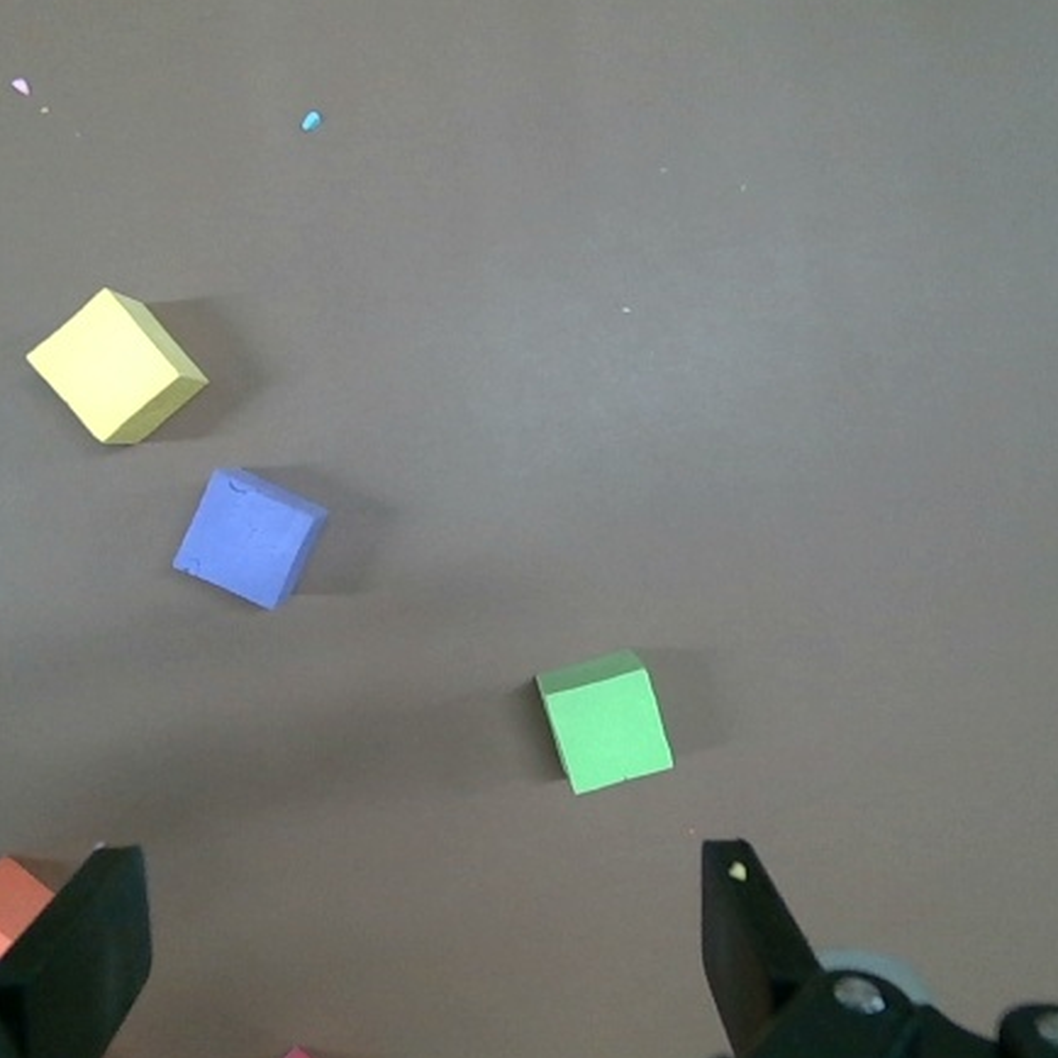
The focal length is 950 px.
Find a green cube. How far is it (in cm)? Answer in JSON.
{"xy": [603, 722], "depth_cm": 52.9}
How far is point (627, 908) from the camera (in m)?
0.595
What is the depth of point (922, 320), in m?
0.574
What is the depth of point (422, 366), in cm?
57.5
